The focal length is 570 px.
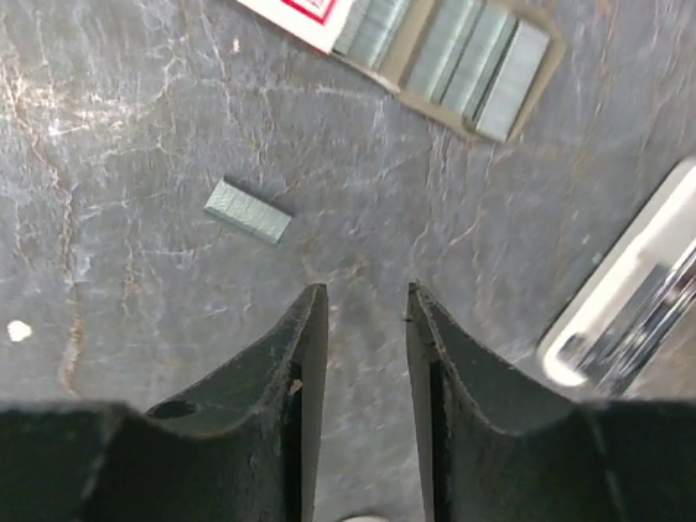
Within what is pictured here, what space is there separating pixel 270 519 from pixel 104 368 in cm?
15.1

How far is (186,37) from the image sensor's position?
6.37 inches

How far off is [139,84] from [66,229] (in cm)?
5.0

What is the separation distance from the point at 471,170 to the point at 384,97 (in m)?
0.04

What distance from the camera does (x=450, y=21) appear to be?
0.570ft

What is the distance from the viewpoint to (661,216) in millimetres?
213

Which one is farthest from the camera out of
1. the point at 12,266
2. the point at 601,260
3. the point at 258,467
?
the point at 601,260

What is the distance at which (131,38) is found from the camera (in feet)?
0.52

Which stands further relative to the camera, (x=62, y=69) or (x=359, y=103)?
(x=359, y=103)

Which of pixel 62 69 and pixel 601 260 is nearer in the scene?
pixel 62 69

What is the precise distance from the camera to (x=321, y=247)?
198 millimetres

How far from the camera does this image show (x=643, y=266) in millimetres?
218

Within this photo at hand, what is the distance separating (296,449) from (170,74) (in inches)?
4.73

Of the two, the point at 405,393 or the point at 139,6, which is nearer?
the point at 139,6

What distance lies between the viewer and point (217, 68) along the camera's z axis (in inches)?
6.57

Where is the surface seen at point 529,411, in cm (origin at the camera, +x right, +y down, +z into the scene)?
(2.3, 1.9, 7.2)

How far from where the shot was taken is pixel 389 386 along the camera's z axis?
0.23 metres

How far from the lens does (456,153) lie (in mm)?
195

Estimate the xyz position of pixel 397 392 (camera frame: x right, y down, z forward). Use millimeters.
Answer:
(20, 52, 232)

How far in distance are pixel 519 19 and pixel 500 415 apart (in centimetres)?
14.6

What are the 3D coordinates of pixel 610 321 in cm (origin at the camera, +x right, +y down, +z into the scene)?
(10.6, 2.5, 22.8)

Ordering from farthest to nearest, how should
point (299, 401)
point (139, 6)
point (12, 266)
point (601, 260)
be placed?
point (601, 260)
point (12, 266)
point (139, 6)
point (299, 401)

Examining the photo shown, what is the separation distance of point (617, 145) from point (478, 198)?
5.8 centimetres
